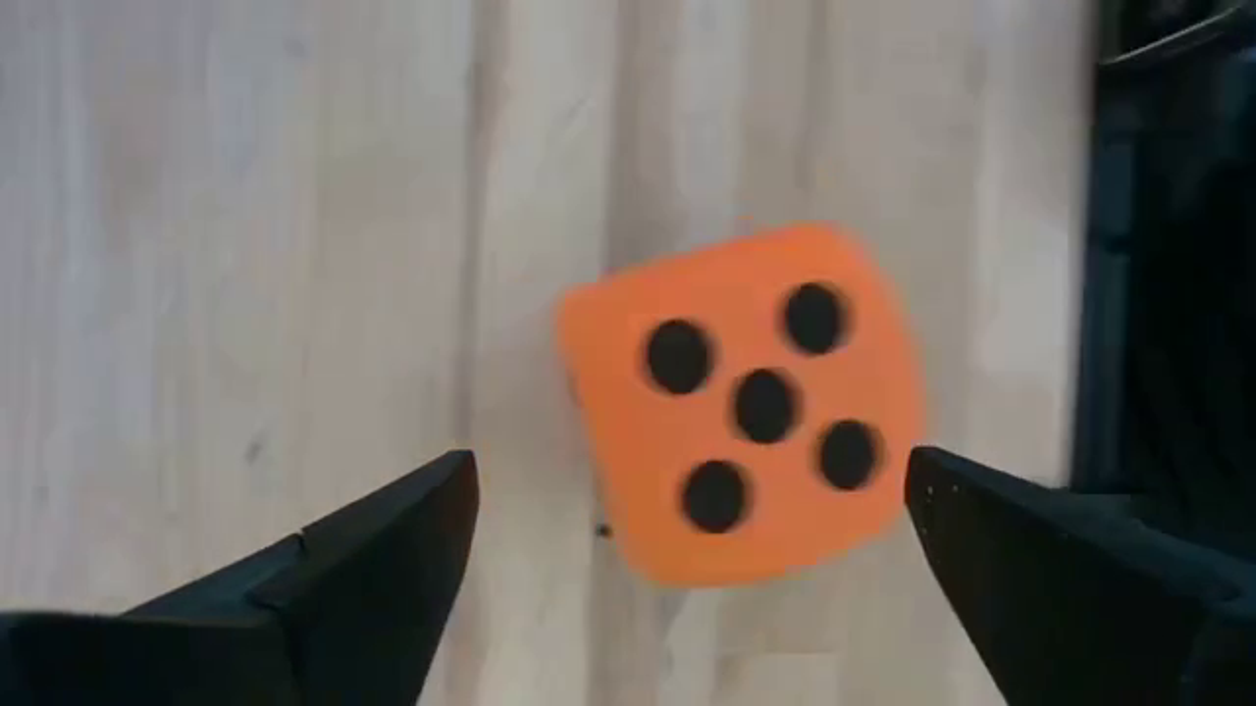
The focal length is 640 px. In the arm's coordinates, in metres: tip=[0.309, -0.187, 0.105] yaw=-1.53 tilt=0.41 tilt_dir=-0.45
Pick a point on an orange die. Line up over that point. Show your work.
Orange die: pixel (738, 352)
Where the gripper would land: (651, 448)
Gap right in the image ≈ 0.019 m
Gap up in the image ≈ 0.021 m
Image right, in the arm's axes = (cos(yaw), sin(yaw)) = (cos(-1.53), sin(-1.53)) = (0.041, -0.999)
Image up, in the arm's axes = (-sin(yaw), cos(yaw)) = (0.999, 0.041)
Move = gap right · image right + gap up · image up = 0.019 · (0.041, -0.999) + 0.021 · (0.999, 0.041) = (0.022, -0.018) m
New position = tip + move = (0.309, -0.187) + (0.022, -0.018) = (0.331, -0.205) m
Distance to move = √(0.022² + (-0.018)²) = 0.028 m
Lined up already (within 0.02 m)? 0.028 ≥ 0.02, so no
